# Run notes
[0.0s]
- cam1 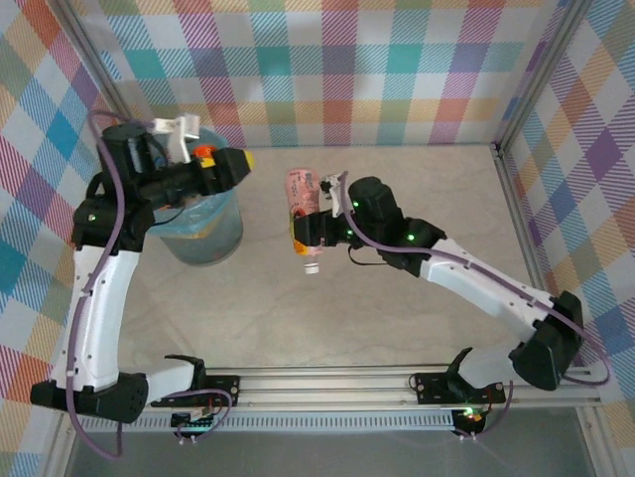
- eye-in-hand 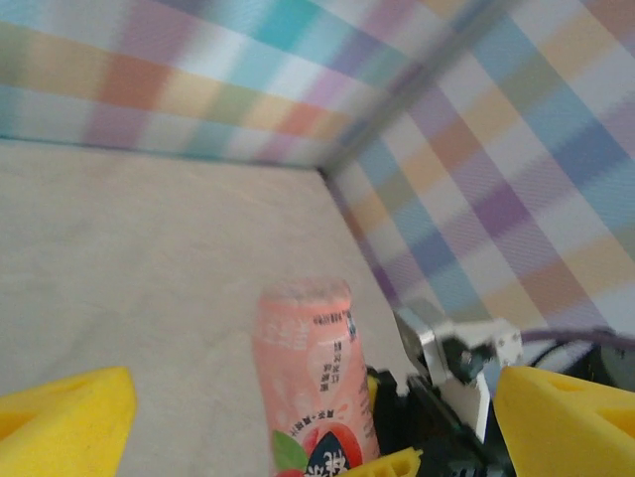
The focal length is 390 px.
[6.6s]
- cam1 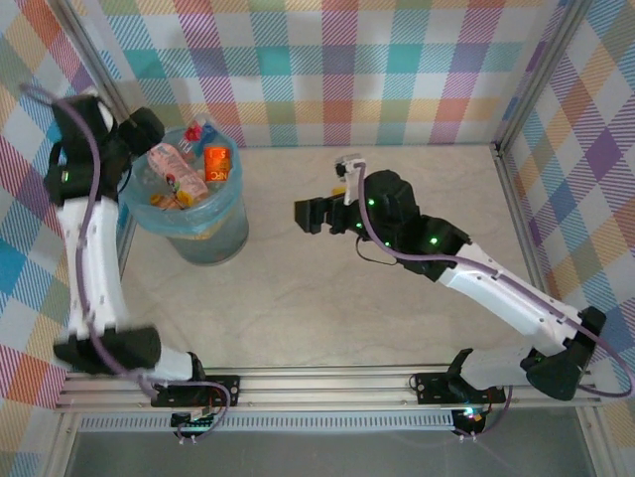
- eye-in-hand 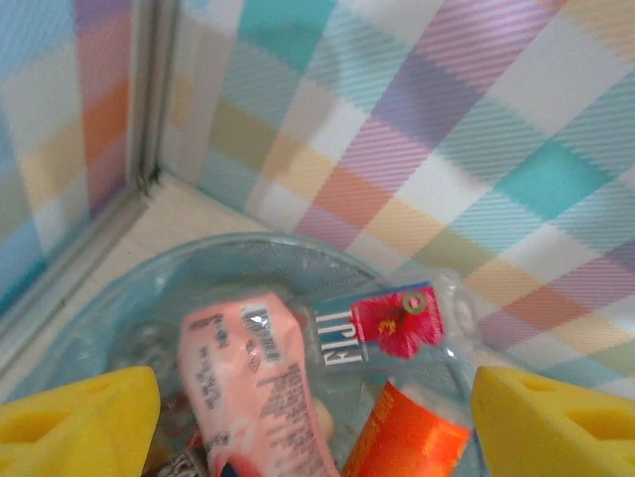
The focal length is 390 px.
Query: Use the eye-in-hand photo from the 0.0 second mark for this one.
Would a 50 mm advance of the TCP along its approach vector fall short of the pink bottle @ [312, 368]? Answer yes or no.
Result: yes
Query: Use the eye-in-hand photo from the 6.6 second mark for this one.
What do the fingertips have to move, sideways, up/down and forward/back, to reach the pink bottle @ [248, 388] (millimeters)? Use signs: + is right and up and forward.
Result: [-33, -83, +78]
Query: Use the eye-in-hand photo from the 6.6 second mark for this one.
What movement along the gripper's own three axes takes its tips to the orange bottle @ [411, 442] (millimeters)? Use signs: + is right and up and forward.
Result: [+57, -131, +81]
